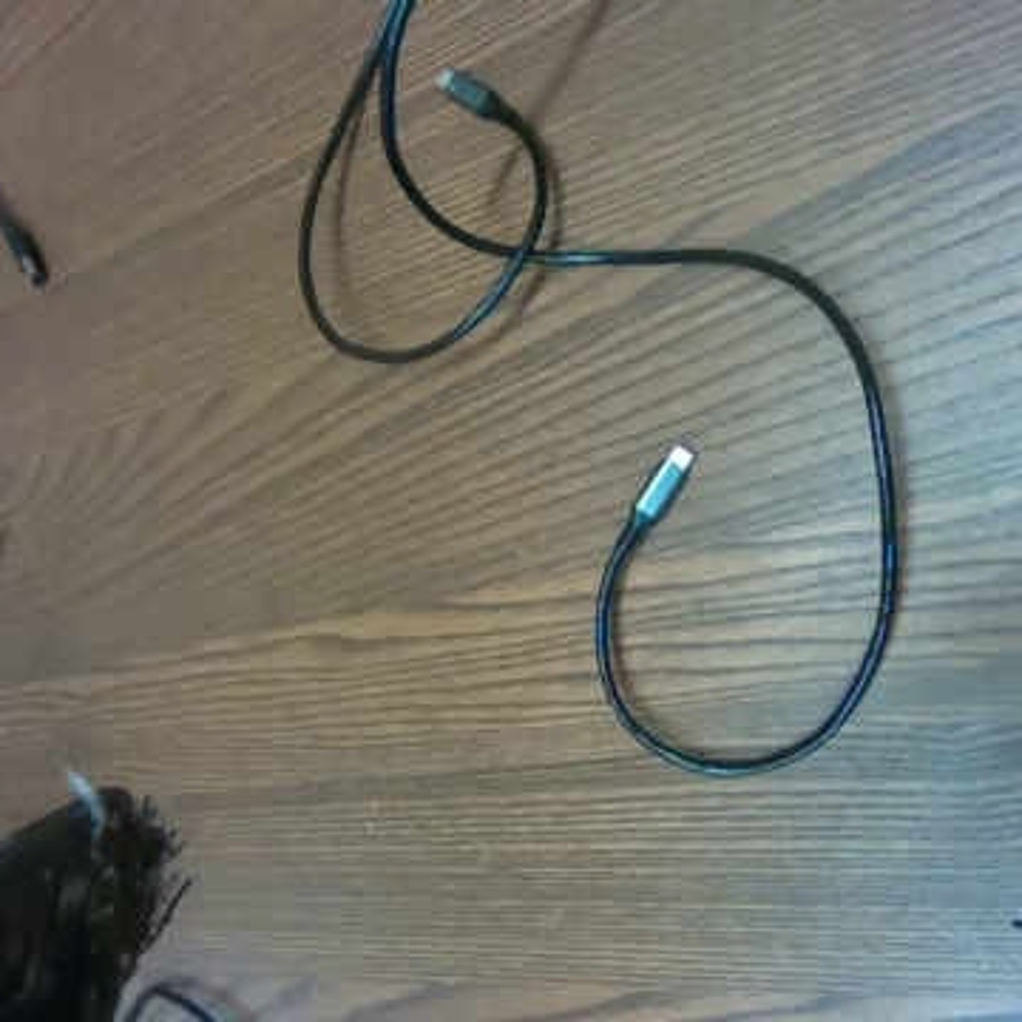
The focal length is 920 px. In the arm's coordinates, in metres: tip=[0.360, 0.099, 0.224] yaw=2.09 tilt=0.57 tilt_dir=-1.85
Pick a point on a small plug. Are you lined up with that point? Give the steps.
Small plug: at (461, 86)
Spot straight below the gripper: (920, 593)
Error right in the image ≈ -0.177 m
Error up in the image ≈ 0.194 m
Image right, in the arm's axes = (cos(yaw), sin(yaw)) = (cos(2.09), sin(2.09)) = (-0.496, 0.868)
Image up, in the arm's axes = (-sin(yaw), cos(yaw)) = (-0.868, -0.496)
Move = error right × image right + error up × image up = -0.177 × (-0.496, 0.868) + 0.194 × (-0.868, -0.496) = (-0.081, -0.250) m
Goal = tip + move = (0.360, 0.099) + (-0.081, -0.250) = (0.279, -0.151) m
Length of the move = √((-0.081)² + (-0.250)²) = 0.263 m
Lined up (within 0.02 m)? 0.263 ≥ 0.02, so no
